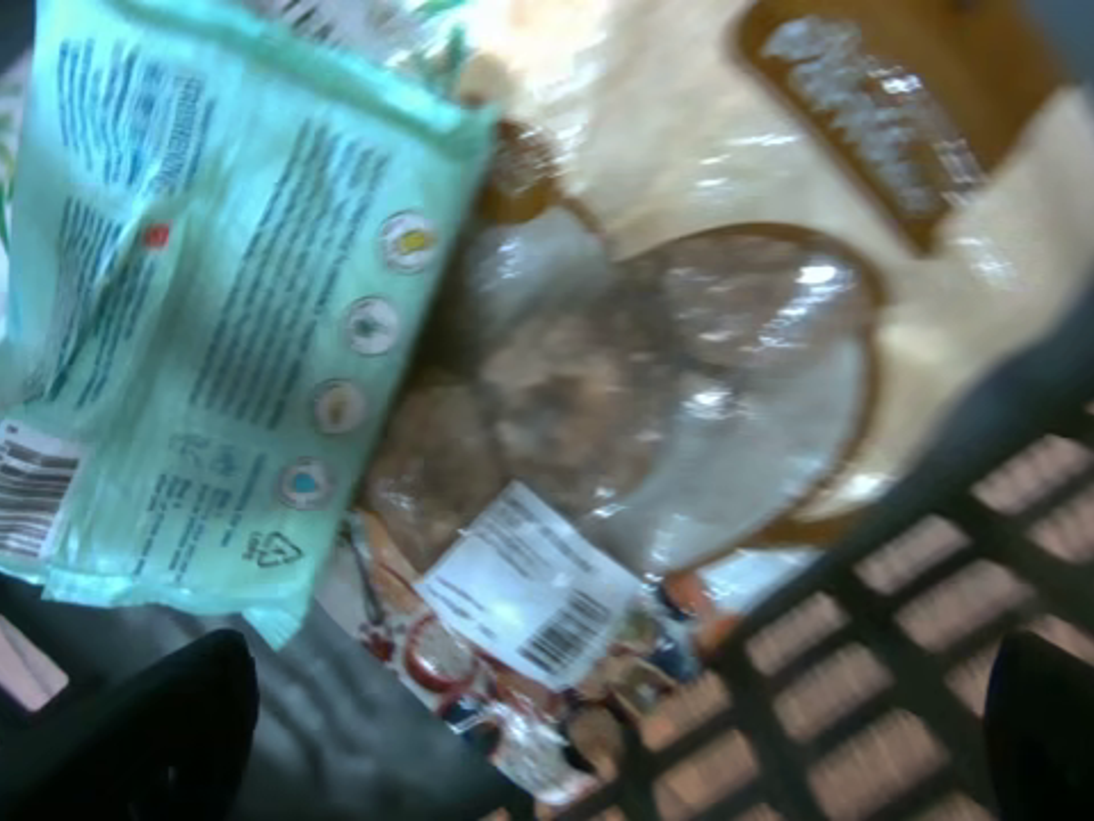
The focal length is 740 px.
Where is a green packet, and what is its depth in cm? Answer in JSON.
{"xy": [249, 181], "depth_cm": 13.8}
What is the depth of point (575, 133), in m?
0.16
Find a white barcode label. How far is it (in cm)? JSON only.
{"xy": [527, 591], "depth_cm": 18.2}
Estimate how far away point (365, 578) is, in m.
0.18
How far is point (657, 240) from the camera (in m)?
0.17
